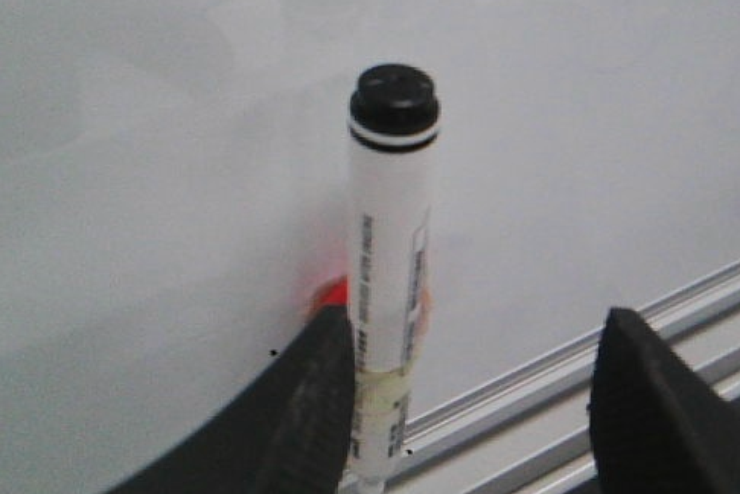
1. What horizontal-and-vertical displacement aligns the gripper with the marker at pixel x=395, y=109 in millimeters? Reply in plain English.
It needs 12 mm to the left and 35 mm up.
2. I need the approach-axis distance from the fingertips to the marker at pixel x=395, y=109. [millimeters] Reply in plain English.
17 mm or so.
